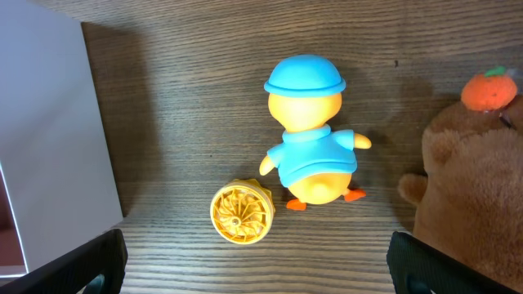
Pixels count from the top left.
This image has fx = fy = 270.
<question>In a NumPy image array indexed as img[row, col] with row 0 at the top, is the row index of the yellow wheel at (x=241, y=214) larger than that of the blue cap at (x=306, y=75)?
1. yes
2. no</question>
<answer>1. yes</answer>
<question>Scanning the photo from top to bottom, which of the blue cap at (x=306, y=75) or the yellow wheel at (x=241, y=214) would you reach last?
1. the yellow wheel
2. the blue cap</question>
<answer>1. the yellow wheel</answer>
